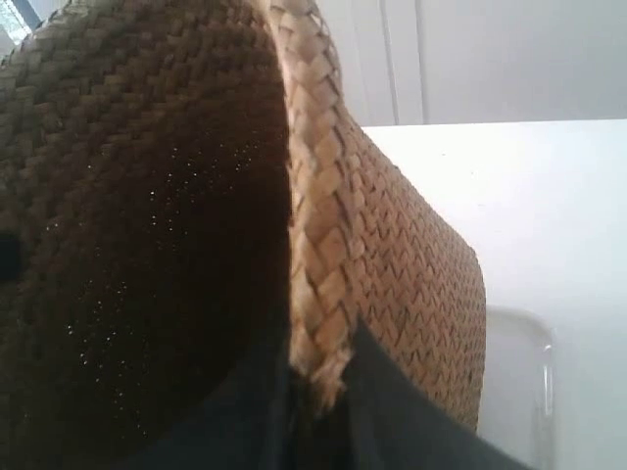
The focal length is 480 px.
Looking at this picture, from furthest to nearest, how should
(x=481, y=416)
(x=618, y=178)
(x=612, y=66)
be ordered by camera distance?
(x=612, y=66), (x=618, y=178), (x=481, y=416)

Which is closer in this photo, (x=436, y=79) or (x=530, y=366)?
(x=530, y=366)

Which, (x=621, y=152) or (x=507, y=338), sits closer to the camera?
(x=507, y=338)

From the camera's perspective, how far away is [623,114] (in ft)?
2.329

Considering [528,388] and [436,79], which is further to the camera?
[436,79]

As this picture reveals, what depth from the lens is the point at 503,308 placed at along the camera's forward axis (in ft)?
1.340

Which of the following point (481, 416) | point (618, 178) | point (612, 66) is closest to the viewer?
point (481, 416)

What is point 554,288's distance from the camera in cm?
41.2

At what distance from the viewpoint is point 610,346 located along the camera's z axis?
0.369m

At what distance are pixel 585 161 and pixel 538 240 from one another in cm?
12.2

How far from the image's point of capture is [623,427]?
329mm

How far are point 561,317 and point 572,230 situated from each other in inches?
3.79

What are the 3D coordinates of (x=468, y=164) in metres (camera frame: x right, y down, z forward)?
(0.174, -0.055, 0.538)

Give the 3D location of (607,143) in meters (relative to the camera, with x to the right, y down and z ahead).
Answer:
(0.312, -0.075, 0.515)

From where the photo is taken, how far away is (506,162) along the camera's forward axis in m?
0.528

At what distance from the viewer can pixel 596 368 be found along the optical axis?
0.360 meters

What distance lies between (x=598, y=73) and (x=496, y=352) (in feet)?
1.662

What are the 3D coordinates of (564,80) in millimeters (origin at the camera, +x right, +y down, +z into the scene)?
(371, -196, 716)

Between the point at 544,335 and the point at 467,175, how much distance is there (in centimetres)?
19.8

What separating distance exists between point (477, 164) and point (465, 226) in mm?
95

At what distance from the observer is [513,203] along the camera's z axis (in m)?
0.486

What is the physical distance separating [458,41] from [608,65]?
207 millimetres

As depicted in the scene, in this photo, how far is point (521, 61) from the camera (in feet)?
2.376
